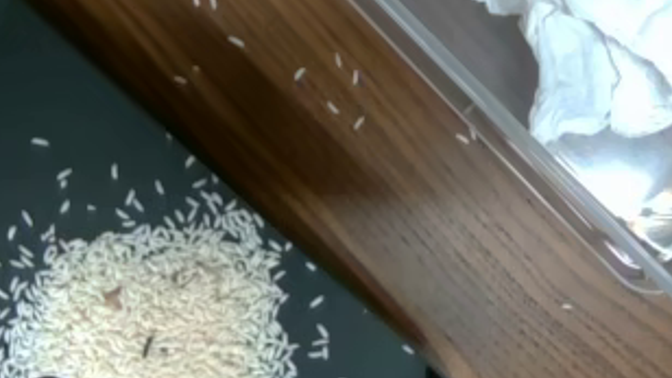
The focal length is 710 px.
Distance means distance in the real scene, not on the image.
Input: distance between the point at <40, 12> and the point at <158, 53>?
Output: 4.9 centimeters
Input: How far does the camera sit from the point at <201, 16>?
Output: 29.7 centimeters
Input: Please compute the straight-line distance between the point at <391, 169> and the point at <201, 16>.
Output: 10.0 centimeters
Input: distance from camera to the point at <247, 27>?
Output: 29.7 centimeters
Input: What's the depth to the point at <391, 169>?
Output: 30.1 centimeters
